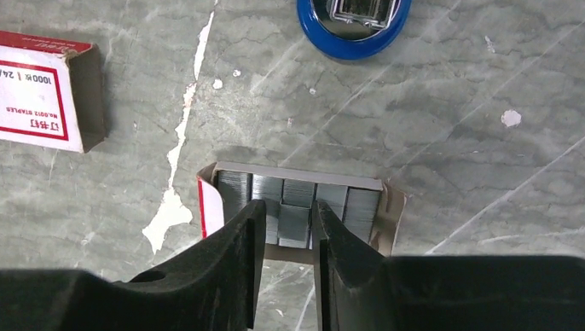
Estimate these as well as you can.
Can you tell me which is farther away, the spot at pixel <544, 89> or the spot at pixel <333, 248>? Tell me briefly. Looks like the spot at pixel <544, 89>.
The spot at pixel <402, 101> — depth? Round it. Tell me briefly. Close to 14 centimeters.
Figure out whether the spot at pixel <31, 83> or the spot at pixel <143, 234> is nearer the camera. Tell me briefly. Going with the spot at pixel <31, 83>.
